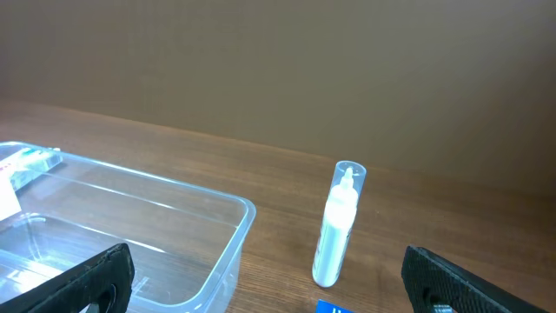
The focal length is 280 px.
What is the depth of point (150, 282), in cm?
29.0
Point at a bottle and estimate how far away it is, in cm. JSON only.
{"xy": [348, 179], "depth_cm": 27.0}
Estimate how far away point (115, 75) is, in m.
0.655
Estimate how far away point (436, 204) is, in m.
0.488
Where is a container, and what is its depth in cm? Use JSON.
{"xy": [95, 204], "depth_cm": 38.5}
